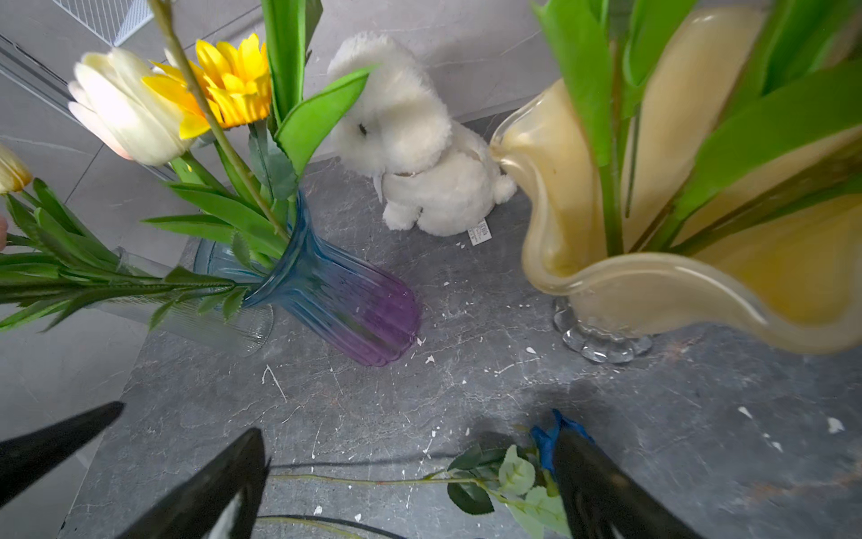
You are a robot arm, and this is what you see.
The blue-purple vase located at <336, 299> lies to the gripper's left.
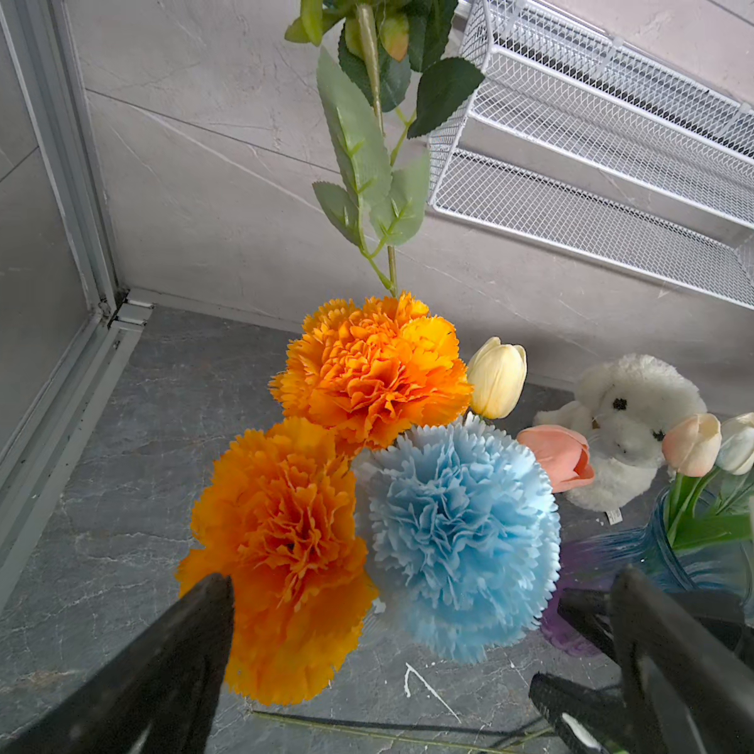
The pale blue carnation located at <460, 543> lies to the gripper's right.
